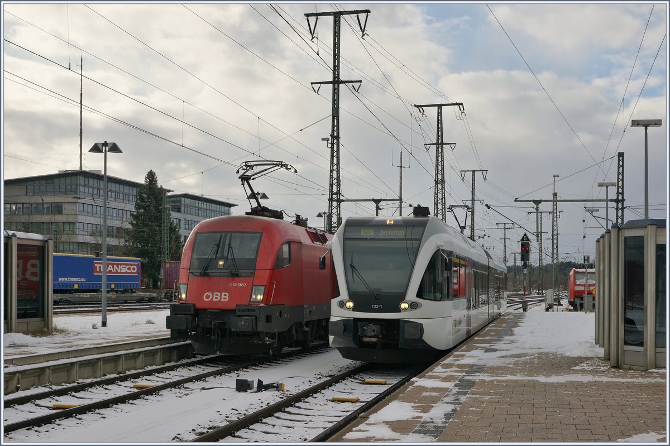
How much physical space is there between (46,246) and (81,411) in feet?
36.8

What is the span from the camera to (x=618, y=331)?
480 inches

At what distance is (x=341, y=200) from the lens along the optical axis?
26.0 m

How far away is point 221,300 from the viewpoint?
14953 mm

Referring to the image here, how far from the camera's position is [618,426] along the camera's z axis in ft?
25.0

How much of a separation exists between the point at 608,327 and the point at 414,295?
3.80m

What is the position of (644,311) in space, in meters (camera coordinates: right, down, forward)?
(5.28, 1.51, 11.62)

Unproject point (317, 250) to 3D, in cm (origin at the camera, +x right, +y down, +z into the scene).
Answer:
(-47, 74, 1833)

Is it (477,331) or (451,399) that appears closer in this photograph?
(451,399)

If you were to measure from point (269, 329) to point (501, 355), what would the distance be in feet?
16.6

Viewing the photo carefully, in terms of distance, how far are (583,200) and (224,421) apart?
36.8m

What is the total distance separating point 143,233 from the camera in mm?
74250

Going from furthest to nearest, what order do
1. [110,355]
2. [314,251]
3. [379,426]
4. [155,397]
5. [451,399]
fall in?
[314,251], [110,355], [155,397], [451,399], [379,426]

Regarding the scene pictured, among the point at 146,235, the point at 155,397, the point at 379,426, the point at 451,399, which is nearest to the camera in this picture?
the point at 379,426

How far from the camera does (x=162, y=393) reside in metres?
11.6

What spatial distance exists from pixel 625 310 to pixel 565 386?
7.92 ft

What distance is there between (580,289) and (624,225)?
131ft

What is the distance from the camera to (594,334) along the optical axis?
2016 cm

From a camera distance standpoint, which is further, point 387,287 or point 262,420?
point 387,287

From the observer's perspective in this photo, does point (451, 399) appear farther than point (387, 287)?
No

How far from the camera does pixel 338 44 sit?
27.3 metres

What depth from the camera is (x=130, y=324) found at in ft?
81.4

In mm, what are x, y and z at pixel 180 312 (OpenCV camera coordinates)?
(-3422, 1980, 15070)
